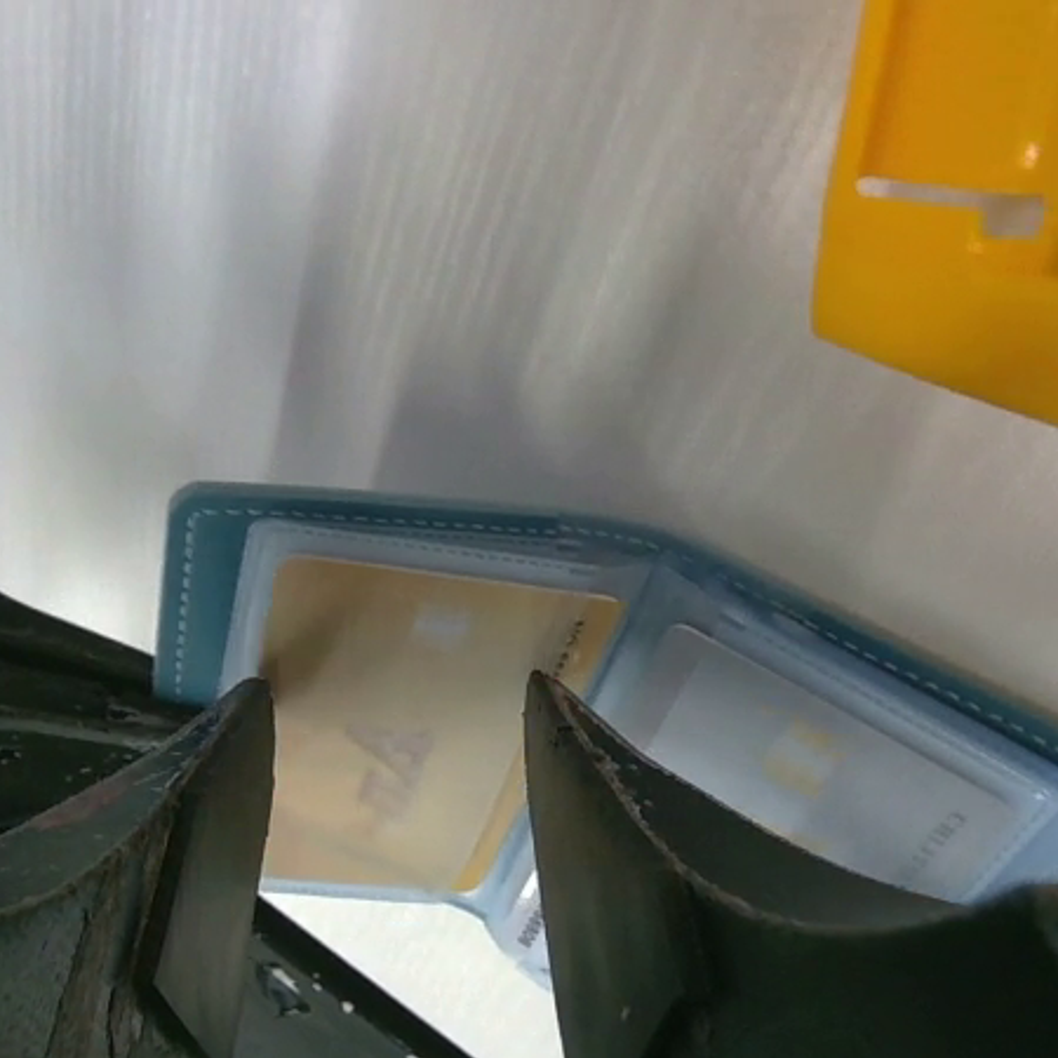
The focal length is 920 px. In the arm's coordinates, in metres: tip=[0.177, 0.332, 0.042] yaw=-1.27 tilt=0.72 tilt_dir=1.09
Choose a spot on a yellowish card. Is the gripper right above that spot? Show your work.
Yellowish card: at (400, 668)
Spot straight below the gripper: (408, 690)
Gap right in the picture ≈ -0.001 m
Gap up in the picture ≈ 0.003 m
Picture right, in the arm's axes = (cos(yaw), sin(yaw)) = (cos(-1.27), sin(-1.27)) = (0.296, -0.955)
Picture up, in the arm's axes = (-sin(yaw), cos(yaw)) = (0.955, 0.296)
Move = gap right × picture right + gap up × picture up = -0.001 × (0.296, -0.955) + 0.003 × (0.955, 0.296) = (0.003, 0.002) m
New position = tip + move = (0.177, 0.332) + (0.003, 0.002) = (0.180, 0.334) m
Length of the move = √(0.003² + 0.002²) = 0.004 m
Lined up (within 0.02 m)? 0.004 < 0.02, so yes
